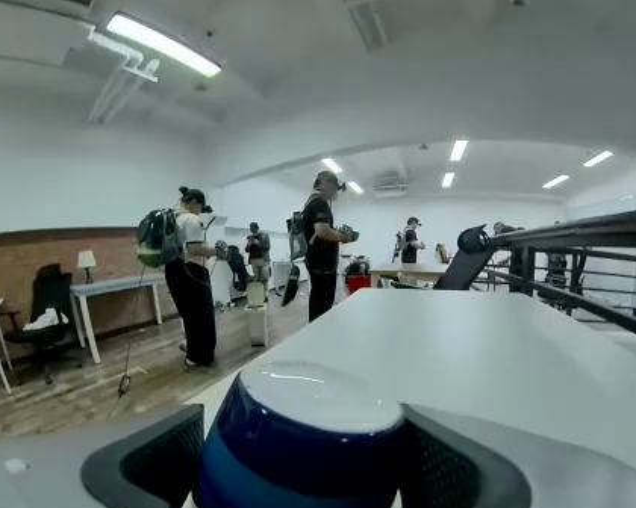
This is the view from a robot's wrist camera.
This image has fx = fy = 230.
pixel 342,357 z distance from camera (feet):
1
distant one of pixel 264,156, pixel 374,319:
pixel 264,156
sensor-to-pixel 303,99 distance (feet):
9
